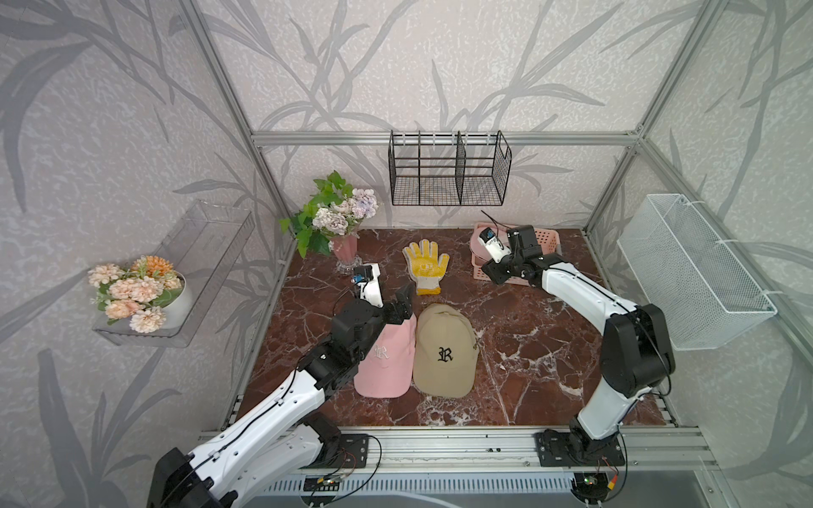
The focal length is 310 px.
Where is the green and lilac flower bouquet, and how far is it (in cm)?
(333, 216), 84.3 cm
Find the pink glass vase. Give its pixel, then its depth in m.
(349, 262), 1.071 m
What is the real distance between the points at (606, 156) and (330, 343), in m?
1.03
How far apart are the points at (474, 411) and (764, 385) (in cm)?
61.0
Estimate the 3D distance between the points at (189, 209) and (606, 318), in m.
0.92
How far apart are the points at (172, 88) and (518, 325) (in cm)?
107.1
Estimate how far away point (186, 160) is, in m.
0.73
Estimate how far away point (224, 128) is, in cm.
86.9
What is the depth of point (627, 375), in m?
0.48
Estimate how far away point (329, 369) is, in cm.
53.8
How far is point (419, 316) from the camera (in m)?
0.94
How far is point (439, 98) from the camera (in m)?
0.90
